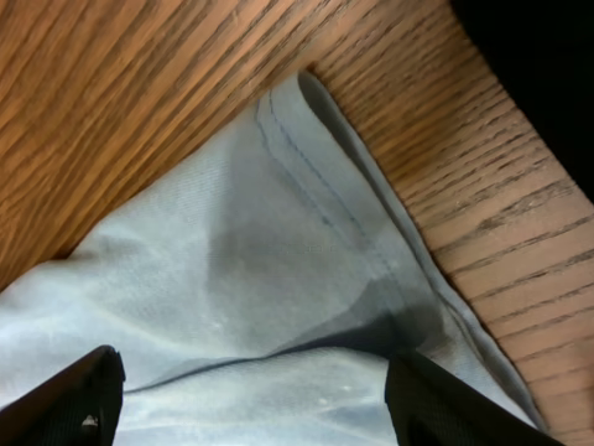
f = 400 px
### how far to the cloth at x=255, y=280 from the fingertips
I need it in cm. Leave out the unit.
5.4

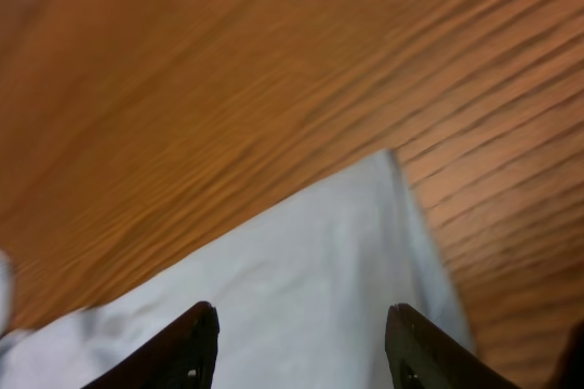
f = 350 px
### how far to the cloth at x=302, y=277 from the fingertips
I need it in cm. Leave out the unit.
9.0

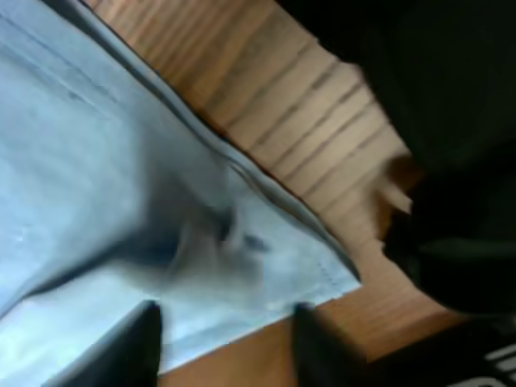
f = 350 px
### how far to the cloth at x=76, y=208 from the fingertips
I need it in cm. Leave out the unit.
7.9

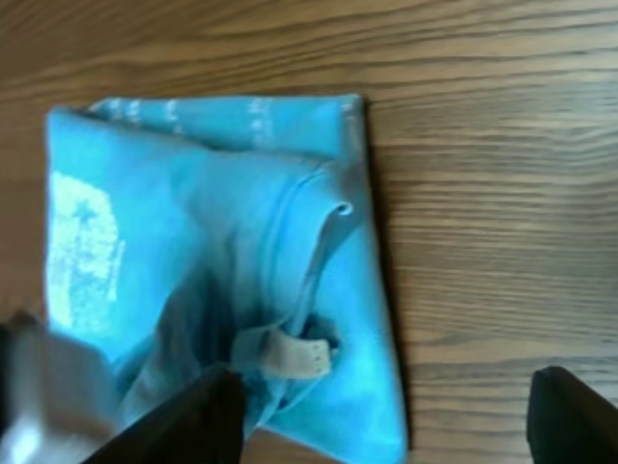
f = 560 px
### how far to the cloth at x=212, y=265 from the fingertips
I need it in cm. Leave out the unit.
19.7

